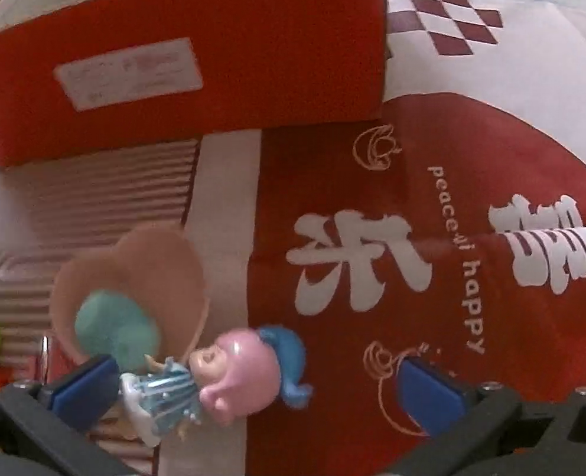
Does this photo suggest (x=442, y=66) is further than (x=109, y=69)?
Yes

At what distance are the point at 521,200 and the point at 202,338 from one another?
0.577ft

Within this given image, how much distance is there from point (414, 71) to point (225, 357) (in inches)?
9.17

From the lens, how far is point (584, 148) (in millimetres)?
237

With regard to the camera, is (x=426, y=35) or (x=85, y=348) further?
(x=426, y=35)

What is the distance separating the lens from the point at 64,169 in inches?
10.51

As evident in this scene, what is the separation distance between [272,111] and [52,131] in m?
0.145

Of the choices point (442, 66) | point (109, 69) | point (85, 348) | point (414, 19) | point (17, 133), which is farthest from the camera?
point (414, 19)

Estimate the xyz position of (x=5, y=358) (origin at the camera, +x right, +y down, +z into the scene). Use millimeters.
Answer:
(-150, 62, 190)

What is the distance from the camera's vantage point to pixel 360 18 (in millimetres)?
199

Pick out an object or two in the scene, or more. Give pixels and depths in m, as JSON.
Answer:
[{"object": "small doll", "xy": [205, 380], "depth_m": 0.136}]

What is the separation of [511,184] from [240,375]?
0.178 meters

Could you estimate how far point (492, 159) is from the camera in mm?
233

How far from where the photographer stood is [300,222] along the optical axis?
8.76 inches

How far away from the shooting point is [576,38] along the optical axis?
0.315 metres

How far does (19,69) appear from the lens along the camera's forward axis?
0.674 feet

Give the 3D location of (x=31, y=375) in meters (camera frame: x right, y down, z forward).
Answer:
(-0.129, 0.068, 0.183)

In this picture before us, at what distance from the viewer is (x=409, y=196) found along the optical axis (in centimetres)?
22.4
